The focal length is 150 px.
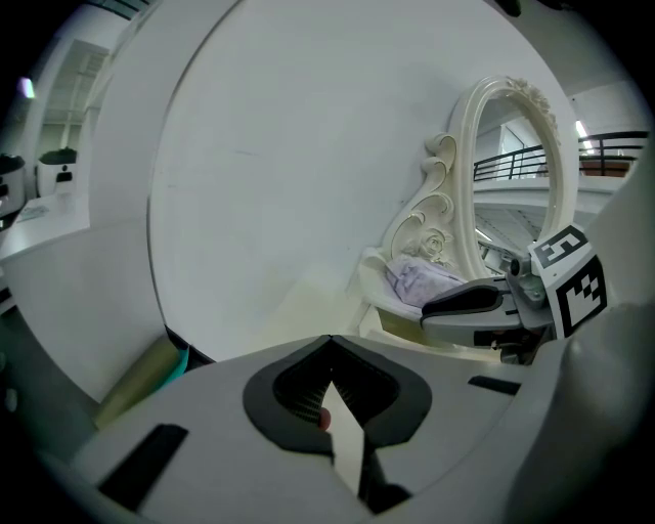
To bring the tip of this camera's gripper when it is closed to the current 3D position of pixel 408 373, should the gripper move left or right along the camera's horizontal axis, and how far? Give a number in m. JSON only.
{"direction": "right", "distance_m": 0.025}

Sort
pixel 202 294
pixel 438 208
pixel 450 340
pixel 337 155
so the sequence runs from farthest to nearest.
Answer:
pixel 202 294, pixel 337 155, pixel 438 208, pixel 450 340

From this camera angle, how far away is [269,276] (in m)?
0.397

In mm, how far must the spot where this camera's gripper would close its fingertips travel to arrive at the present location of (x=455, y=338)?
119

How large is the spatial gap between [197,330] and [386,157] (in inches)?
36.64

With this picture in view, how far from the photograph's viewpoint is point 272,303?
0.423 meters

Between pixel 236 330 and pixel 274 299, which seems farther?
pixel 236 330

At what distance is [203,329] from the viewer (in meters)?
0.528

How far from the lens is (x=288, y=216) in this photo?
1.124ft

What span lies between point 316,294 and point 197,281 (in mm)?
451

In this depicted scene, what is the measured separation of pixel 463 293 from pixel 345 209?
0.263 m

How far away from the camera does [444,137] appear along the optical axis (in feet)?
0.688

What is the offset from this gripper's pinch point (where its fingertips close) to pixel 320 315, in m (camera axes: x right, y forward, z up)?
(-0.023, 0.166, -0.047)

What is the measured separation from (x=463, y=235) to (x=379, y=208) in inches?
7.54

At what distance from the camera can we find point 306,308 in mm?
281

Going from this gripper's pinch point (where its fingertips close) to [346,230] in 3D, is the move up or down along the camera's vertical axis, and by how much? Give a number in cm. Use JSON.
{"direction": "up", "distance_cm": 12.1}

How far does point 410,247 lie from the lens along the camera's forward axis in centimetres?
29.3

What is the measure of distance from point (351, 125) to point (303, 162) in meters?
0.132

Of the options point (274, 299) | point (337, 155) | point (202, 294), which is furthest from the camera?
point (202, 294)

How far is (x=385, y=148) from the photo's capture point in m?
0.274

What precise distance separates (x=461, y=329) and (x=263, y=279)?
0.419 m

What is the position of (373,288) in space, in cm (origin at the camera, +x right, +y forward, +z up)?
(6.9, 23.7, -4.3)

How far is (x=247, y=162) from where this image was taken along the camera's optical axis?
1.020 feet

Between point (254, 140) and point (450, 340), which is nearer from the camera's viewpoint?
point (450, 340)

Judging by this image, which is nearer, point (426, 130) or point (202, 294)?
point (426, 130)

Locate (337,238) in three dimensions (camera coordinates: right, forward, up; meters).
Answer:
(0.019, 0.347, 0.050)

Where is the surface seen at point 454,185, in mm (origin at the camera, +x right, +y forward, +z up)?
(251, 240, 151)
